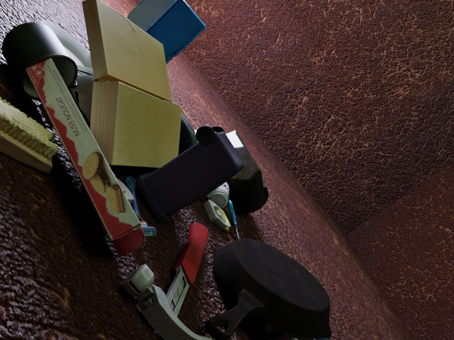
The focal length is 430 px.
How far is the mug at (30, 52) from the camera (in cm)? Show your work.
Opposite edges: (28, 22), (69, 88)
Real span ~ 11.5 cm
Span in the image = sqrt((69 - 28)**2 + (88 - 22)**2) = 78 px
Distance = focal length * real span / span in the image = 430 * 11.5 / 78 = 63.4 cm
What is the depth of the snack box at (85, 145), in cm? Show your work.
Opposite edges: (38, 62), (134, 249)
Real span ~ 26.9 cm
Span in the image = sqrt((134 - 38)**2 + (249 - 62)**2) = 210 px
Distance = focal length * real span / span in the image = 430 * 26.9 / 210 = 55.1 cm
